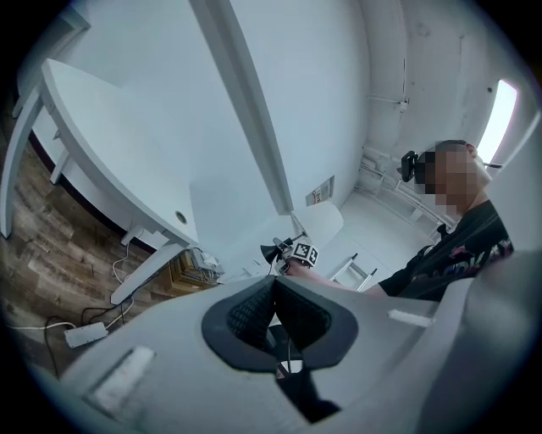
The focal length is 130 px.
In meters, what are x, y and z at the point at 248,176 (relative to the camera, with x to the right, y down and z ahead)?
(-0.204, -0.316, 1.065)

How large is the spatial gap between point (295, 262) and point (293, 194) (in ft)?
3.108

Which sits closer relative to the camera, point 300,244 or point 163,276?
point 300,244

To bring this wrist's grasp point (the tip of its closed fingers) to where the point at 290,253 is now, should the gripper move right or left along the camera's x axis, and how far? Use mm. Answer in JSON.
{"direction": "right", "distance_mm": 57}

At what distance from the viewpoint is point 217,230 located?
1.186 meters

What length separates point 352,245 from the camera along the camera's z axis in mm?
1835

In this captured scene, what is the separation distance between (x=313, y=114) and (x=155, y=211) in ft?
3.952

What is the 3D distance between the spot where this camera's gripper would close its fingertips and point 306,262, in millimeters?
361

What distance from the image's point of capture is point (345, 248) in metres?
1.833

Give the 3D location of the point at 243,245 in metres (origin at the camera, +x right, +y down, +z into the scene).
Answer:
(-0.351, 0.387, 1.515)

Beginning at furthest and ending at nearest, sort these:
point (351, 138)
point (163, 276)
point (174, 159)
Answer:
point (351, 138) → point (163, 276) → point (174, 159)

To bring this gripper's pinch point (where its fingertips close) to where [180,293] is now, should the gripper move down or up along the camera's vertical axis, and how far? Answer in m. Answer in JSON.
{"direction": "down", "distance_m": 0.651}

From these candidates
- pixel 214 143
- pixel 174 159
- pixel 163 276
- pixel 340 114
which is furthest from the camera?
pixel 340 114

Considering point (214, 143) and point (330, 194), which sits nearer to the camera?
point (214, 143)

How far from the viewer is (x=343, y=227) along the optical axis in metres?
2.040

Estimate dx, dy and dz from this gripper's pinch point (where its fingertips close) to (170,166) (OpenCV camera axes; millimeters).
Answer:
(-635, -344, 535)

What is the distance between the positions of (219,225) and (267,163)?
72.4 cm

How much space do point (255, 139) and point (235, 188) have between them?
0.430 metres

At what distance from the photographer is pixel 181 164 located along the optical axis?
28.02 inches

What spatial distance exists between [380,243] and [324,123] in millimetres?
1989

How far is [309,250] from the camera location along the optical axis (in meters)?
0.437

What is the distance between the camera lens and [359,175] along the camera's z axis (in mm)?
2071

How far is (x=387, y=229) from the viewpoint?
70.29 inches

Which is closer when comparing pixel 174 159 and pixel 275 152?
pixel 174 159

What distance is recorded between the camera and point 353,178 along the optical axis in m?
2.000

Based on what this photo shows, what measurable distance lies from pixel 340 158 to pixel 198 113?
61.28 inches

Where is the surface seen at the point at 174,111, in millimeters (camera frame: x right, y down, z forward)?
(-562, -585, 506)
